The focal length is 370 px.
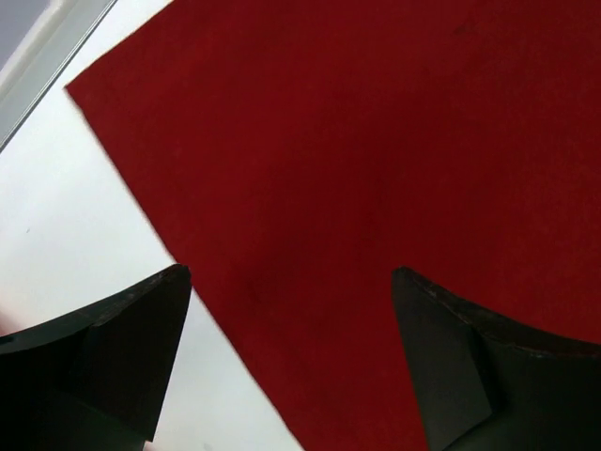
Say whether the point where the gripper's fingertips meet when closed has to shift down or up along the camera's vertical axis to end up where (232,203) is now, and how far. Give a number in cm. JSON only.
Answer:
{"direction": "up", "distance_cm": 3.3}

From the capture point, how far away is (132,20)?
0.229m

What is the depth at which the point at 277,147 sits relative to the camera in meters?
0.221

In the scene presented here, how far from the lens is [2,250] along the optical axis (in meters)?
0.256

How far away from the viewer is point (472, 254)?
0.211m

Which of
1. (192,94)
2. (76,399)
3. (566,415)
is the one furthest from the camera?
(192,94)

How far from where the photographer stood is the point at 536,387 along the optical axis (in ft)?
0.187

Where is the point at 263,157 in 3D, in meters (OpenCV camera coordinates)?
(-0.024, -0.045, 0.223)

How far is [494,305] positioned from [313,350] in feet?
0.365

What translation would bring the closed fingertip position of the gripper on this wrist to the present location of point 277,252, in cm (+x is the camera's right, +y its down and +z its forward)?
(-1.0, -0.3, 7.8)

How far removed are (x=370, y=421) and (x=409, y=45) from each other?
0.225 metres

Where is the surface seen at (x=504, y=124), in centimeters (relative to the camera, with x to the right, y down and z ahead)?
(11.2, -5.9, 20.3)

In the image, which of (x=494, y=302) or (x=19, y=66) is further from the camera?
(x=19, y=66)

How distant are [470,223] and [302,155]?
10.5 centimetres

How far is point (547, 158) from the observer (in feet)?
0.664

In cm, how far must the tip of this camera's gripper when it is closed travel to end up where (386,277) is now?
9.1

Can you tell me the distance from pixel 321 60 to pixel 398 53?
44 mm

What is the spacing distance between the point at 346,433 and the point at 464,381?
17.5cm

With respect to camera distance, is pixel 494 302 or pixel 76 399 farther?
pixel 494 302

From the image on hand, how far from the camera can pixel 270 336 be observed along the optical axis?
0.233 meters

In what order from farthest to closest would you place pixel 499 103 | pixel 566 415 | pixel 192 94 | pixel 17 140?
pixel 17 140 → pixel 192 94 → pixel 499 103 → pixel 566 415

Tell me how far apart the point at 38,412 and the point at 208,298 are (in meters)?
0.170

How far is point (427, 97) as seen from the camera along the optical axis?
207 millimetres

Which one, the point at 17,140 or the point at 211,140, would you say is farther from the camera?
the point at 17,140

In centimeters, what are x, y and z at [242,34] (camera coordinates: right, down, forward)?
(-3.6, -11.7, 21.8)

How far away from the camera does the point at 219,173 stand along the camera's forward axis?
0.228 meters

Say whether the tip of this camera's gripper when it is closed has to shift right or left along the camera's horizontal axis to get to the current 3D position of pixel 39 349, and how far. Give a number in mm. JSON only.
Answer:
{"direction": "left", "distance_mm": 44}
